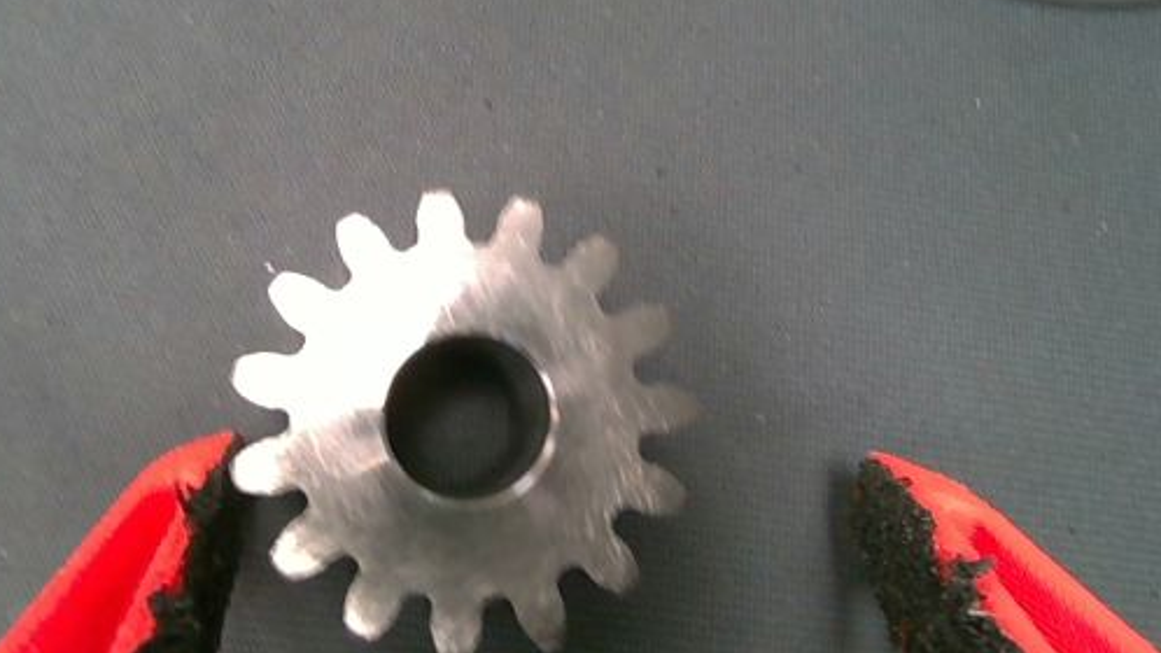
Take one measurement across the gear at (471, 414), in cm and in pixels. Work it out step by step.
True size ≈ 3.5 cm
Opposite edges: (289, 577), (598, 302)
Size in the image = √((598 - 289)² + (577 - 302)²) = 414 px
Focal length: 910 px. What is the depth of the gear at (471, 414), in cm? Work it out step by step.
Distance from the camera = focal length · true size / size in the image = 910 · 3.5 / 414 = 7.7 cm
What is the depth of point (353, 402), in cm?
7.8
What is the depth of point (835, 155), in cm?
11.4
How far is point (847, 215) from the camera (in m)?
0.112
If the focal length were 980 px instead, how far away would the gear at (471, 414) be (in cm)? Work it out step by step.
Distance from the camera = focal length · true size / size in the image = 980 · 3.5 / 414 = 8.3 cm
